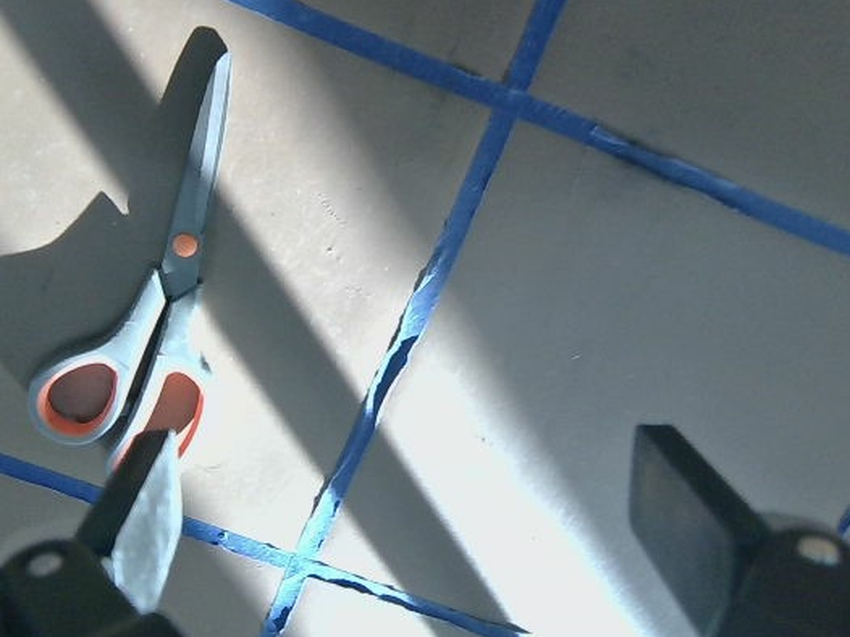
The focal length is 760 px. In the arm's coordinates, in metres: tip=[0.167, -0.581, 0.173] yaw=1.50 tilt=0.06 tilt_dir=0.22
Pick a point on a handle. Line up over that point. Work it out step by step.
Handle: at (79, 393)
Spot straight below the gripper: (378, 244)
Error right in the image ≈ -0.128 m
Error up in the image ≈ -0.060 m
Image right, in the arm's axes = (cos(yaw), sin(yaw)) = (cos(1.50), sin(1.50)) = (0.071, 0.997)
Image up, in the arm's axes = (-sin(yaw), cos(yaw)) = (-0.997, 0.071)
Move = error right × image right + error up × image up = -0.128 × (0.071, 0.997) + (-0.060) × (-0.997, 0.071) = (0.051, -0.132) m
New position = tip + move = (0.167, -0.581) + (0.051, -0.132) = (0.218, -0.713) m
Length of the move = √(0.051² + (-0.132)²) = 0.142 m
Already lined up (within 0.02 m)? 0.142 ≥ 0.02, so no
